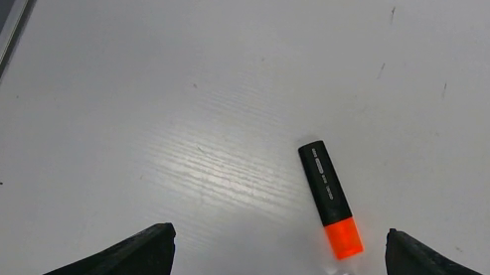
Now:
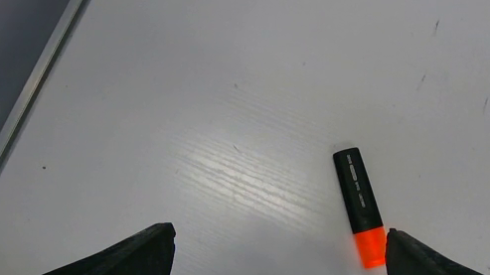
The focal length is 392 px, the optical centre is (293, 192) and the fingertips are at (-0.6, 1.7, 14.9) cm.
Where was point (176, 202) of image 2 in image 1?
[143, 208]
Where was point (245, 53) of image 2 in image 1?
[202, 50]
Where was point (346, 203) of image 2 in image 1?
[314, 196]
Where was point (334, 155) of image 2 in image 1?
[299, 149]
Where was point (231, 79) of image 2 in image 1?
[190, 77]
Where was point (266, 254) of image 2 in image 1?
[239, 253]
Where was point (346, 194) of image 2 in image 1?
[314, 187]
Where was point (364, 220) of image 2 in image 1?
[333, 212]
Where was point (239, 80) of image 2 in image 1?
[198, 80]
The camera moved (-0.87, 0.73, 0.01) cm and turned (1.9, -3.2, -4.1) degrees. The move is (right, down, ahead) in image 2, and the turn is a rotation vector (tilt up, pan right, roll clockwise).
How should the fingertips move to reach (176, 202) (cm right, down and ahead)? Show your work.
Same point in image 1: (143, 208)
Lens distortion: small
Corrected for the turn = (143, 208) rotated by (-1.9, 3.2, 4.1) degrees = (166, 211)
Shift in x = 166 - 176 = -10 px
Pixels from centre = 166 - 293 = -127 px
Depth = (focal length × move right - pixels from centre × move ahead) / shift = (392 × (-0.87) - (-127) × 0.01) / (-10) = (-341.04 - (-1.27)) / (-10) = -339.77 / (-10) = 34.0 cm
Right of the camera = (x - centre x) × depth / focal length = (176 - 293) × 34.0 / 392 = -10.1 cm
Down from the camera = (y - centre y) × depth / focal length = (202 - 192) × 34.0 / 392 = 0.9 cm
From the fingertips = (right, down, depth) - fingertips = (-10.1, 0.9, 34.0) - (-0.6, 1.7, 14.9) = (-9.5, -0.8, 19.1) cm
Would closing now pinch that exact spot? no
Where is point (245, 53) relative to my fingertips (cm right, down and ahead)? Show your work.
Same point in image 1: (202, 50)
Lens distortion: small, but the parallax is too slight for a reliable depth
Estimated depth ≈ 34.9 cm
Right of the camera = (x - centre x) × depth / focal length = (245 - 293) × 34.9 / 392 = -4.3 cm
Down from the camera = (y - centre y) × depth / focal length = (53 - 192) × 34.9 / 392 = -12.4 cm
From the fingertips = (right, down, depth) - fingertips = (-4.3, -12.4, 34.9) - (-0.6, 1.7, 14.9) = (-3.7, -14.1, 20.0) cm
Would closing now pinch that exact spot? no
